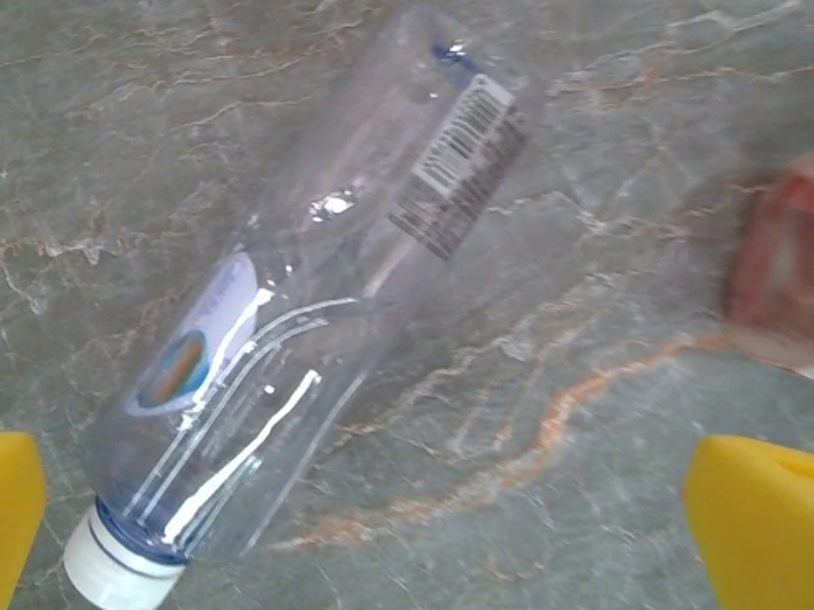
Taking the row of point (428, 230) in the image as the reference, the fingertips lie below it.
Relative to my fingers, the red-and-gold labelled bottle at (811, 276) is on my right.
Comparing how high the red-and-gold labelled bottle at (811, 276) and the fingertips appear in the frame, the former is higher.
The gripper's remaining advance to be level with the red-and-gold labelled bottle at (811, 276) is 8.1 cm.
